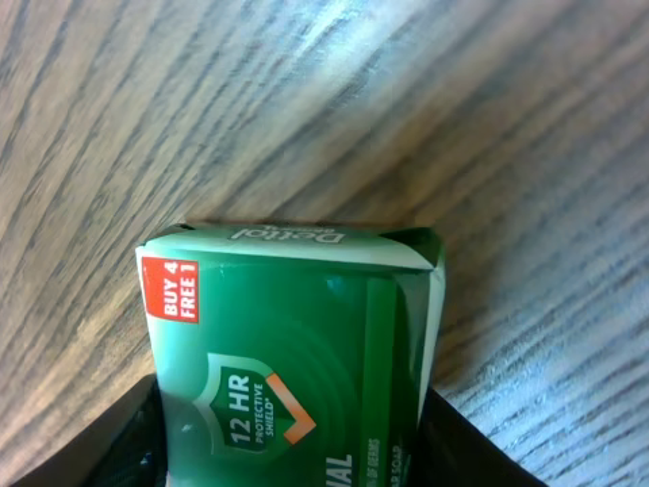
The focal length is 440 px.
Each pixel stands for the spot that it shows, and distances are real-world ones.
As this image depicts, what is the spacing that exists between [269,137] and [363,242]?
34 mm

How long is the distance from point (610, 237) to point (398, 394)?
2.09 inches

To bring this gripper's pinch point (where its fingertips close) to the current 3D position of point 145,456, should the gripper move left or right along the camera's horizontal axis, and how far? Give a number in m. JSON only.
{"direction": "left", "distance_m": 0.021}

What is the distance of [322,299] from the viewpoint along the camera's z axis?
0.069 meters

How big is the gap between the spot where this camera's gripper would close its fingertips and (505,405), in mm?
51

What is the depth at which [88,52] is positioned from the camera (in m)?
0.095

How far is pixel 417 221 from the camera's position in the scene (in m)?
0.094

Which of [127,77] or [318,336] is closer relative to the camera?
[318,336]

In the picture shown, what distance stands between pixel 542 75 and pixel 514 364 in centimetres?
5.9

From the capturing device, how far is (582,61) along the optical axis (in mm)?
82

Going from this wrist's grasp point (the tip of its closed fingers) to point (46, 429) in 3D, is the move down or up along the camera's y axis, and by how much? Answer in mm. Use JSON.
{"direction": "down", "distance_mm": 24}

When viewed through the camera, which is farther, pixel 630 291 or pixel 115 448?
pixel 630 291

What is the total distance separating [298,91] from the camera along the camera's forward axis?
9.0cm

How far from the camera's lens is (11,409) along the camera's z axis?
0.130 metres

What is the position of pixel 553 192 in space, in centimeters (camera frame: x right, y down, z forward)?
(4.4, -1.0, 8.9)

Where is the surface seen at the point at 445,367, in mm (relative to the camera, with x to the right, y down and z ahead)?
(27, 28, 102)

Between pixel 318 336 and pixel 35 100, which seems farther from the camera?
pixel 35 100

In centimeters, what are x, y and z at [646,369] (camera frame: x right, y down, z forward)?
(6.5, 2.6, 9.5)

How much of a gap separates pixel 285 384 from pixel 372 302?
0.021 meters

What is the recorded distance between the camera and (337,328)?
0.227 ft

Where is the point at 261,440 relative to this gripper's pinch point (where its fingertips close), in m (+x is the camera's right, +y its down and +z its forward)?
(-0.001, 0.001, -0.017)

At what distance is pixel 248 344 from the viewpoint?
0.074 metres

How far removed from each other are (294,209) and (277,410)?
4.3cm

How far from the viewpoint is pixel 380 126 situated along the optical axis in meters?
0.090

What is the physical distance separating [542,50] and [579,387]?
0.069 metres

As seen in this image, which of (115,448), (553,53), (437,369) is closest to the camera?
(115,448)

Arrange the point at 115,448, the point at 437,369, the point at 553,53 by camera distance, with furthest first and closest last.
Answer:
the point at 437,369 > the point at 553,53 > the point at 115,448
